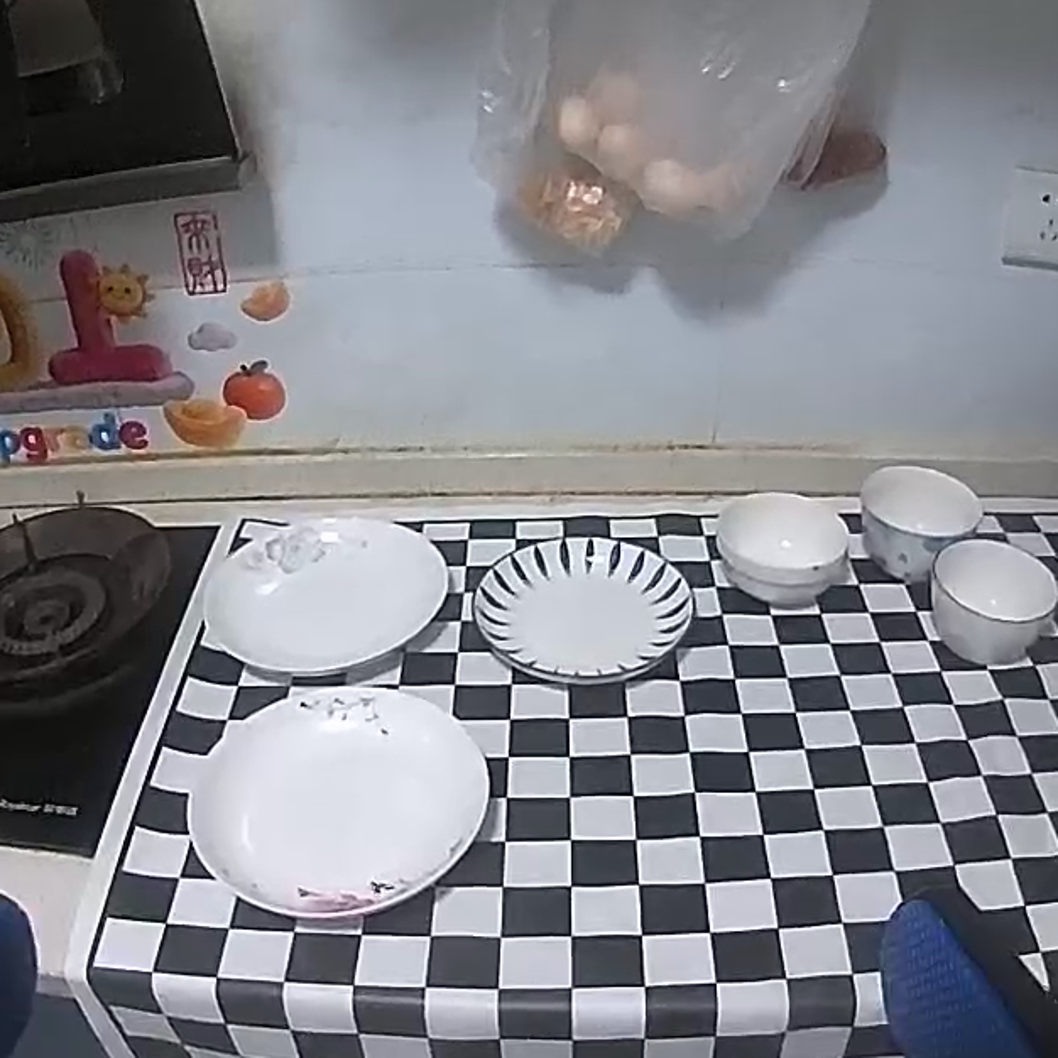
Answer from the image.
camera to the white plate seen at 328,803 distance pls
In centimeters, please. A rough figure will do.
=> About 72 cm from the camera.
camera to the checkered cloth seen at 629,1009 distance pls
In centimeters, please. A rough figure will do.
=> About 57 cm from the camera.
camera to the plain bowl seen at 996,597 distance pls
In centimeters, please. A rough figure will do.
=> About 78 cm from the camera.
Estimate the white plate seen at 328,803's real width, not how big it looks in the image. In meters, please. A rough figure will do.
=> Approximately 0.22 m.
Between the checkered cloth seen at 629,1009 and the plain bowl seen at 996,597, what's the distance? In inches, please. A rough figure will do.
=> Roughly 19 in in a straight line.
